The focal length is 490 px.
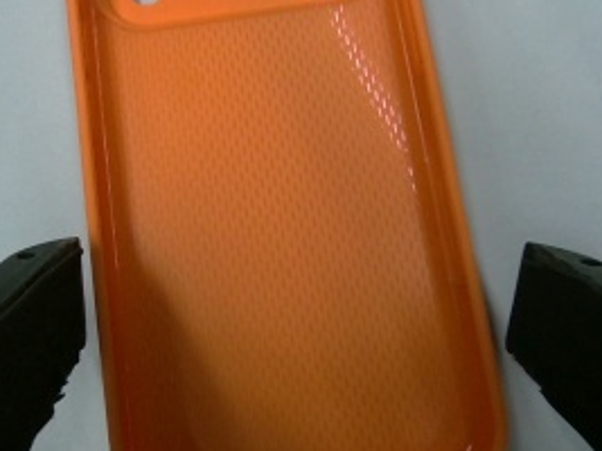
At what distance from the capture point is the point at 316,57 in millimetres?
118

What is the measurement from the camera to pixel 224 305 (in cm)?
9.8

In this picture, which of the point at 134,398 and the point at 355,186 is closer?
the point at 134,398

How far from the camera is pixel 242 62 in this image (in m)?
0.11

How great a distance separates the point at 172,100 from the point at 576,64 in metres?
0.10

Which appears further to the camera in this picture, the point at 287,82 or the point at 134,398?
the point at 287,82

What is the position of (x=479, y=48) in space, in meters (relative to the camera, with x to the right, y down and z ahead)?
(0.042, -0.043, 0.123)

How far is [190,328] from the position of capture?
0.292ft

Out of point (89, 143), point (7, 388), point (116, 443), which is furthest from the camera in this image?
point (89, 143)

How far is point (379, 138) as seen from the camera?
0.12m

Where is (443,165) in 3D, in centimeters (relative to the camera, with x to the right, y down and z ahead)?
(3.2, -1.4, 11.6)

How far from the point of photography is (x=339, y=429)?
8.7 cm

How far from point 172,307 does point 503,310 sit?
6.6 centimetres

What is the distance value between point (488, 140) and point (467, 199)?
0.050 ft

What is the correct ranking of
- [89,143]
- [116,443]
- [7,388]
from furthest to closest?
[89,143] > [116,443] > [7,388]

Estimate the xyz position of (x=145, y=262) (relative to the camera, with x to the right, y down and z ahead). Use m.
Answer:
(-0.030, 0.007, 0.093)

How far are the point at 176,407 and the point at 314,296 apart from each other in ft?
0.12

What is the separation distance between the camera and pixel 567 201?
118mm

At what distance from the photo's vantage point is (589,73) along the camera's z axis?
0.405 feet

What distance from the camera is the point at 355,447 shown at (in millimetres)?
86

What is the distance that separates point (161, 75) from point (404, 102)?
58mm

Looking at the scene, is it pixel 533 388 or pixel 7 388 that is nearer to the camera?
pixel 7 388

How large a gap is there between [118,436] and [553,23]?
0.13 m
